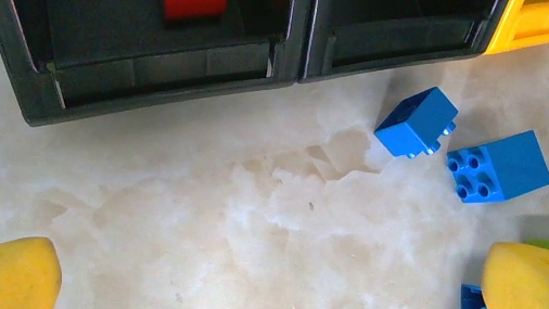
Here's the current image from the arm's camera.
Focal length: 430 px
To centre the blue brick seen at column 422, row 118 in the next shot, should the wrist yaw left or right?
Right

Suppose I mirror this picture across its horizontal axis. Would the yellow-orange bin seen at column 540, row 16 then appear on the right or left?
Right

